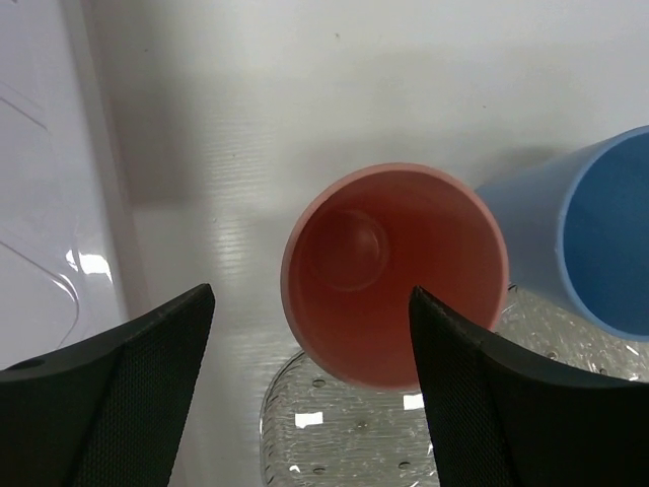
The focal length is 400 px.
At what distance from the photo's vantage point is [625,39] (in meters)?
0.279

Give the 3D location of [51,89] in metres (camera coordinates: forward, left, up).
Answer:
(0.147, 0.102, 0.059)

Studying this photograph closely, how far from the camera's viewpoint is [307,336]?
0.503ft

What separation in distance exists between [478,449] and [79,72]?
181 millimetres

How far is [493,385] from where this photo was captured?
7.3 cm

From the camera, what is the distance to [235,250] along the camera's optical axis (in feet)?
0.875

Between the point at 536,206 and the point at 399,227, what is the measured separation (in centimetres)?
9.1

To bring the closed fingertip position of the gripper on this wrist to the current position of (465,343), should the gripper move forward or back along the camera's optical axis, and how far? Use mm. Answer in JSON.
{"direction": "back", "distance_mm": 59}

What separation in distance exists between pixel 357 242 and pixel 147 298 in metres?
0.144

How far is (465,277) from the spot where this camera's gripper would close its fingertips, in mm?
73

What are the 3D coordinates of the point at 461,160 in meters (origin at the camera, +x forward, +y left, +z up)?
(0.276, -0.095, 0.060)

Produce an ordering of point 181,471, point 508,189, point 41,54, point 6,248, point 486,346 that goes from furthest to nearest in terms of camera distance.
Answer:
point 181,471
point 6,248
point 508,189
point 41,54
point 486,346

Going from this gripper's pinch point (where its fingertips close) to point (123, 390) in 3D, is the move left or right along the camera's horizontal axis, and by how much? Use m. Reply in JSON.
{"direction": "left", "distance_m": 0.037}

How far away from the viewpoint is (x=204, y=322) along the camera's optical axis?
0.139m

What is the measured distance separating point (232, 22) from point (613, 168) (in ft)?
0.772

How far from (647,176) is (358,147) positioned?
157 mm

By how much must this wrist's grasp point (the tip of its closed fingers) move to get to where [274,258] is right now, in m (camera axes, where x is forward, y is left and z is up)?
(0.120, 0.028, 0.009)

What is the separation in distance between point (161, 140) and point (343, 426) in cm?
23.1

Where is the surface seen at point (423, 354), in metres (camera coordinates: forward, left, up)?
(0.124, -0.031, -0.034)

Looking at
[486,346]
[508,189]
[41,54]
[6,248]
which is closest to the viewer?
[486,346]

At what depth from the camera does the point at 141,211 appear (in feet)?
0.850

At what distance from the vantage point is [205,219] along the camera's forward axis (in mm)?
263

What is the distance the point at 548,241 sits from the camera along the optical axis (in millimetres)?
159

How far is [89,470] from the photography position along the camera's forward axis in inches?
2.95

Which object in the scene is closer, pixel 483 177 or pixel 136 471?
pixel 136 471

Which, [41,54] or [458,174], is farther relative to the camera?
[458,174]

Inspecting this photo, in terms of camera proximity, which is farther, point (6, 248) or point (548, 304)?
point (548, 304)
